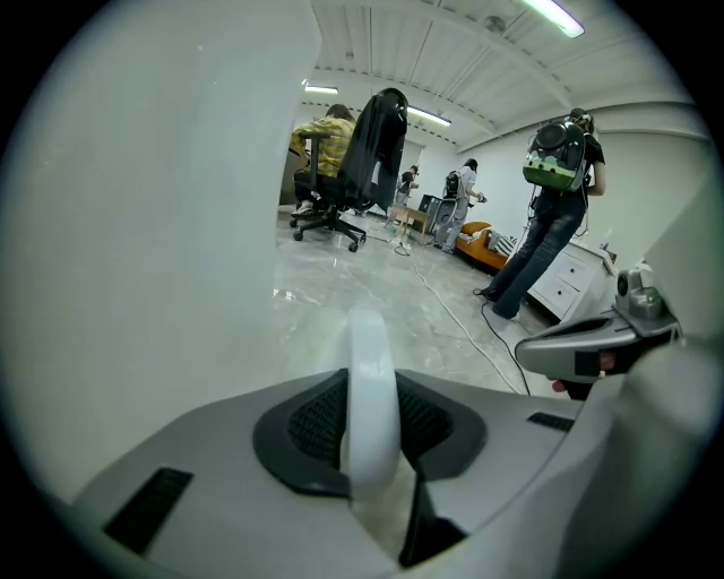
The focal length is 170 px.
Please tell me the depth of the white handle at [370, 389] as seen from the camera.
About 0.088 metres.
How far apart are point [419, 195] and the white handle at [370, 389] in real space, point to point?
About 5.069 metres.
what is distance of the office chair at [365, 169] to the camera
About 0.877 metres.
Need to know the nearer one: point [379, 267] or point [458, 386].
Point [458, 386].
